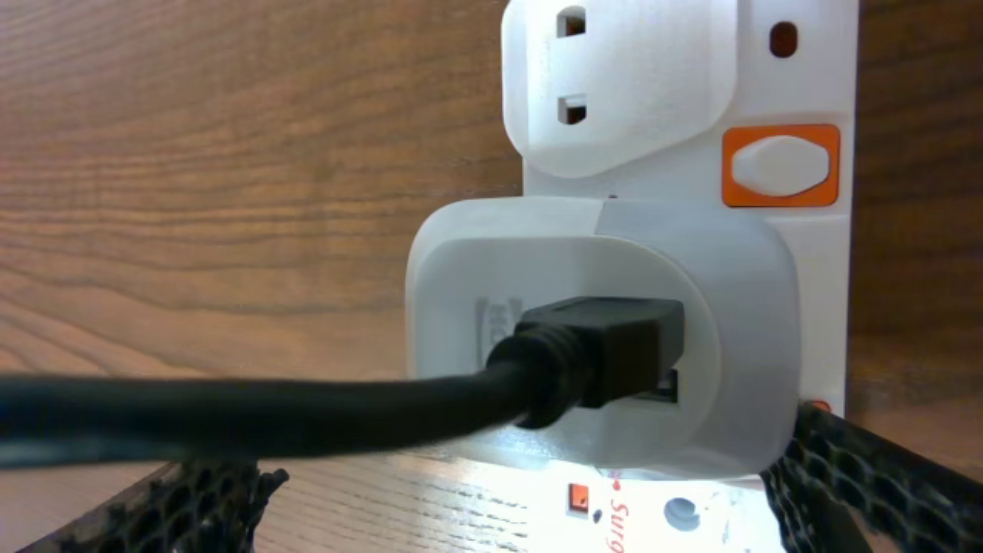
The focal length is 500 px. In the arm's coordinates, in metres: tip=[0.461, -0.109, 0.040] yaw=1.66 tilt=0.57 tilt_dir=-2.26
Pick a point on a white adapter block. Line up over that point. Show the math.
White adapter block: at (513, 254)
Spot straight below the gripper: (486, 457)
Error right in the image ~ 0.006 m
Error up in the image ~ 0.039 m
Image right, in the arm's axes = (cos(yaw), sin(yaw)) = (cos(1.66), sin(1.66)) = (-0.089, 0.996)
Image up, in the arm's axes = (-sin(yaw), cos(yaw)) = (-0.996, -0.089)
Move = error right * image right + error up * image up = 0.006 * (-0.089, 0.996) + 0.039 * (-0.996, -0.089) = (-0.039, 0.003) m
Goal = tip + move = (0.461, -0.109) + (-0.039, 0.003) = (0.422, -0.106) m
Distance to move = sqrt((-0.039)**2 + 0.003**2) = 0.039 m
Lined up before moving (within 0.02 m)? 0.039 >= 0.02, so no
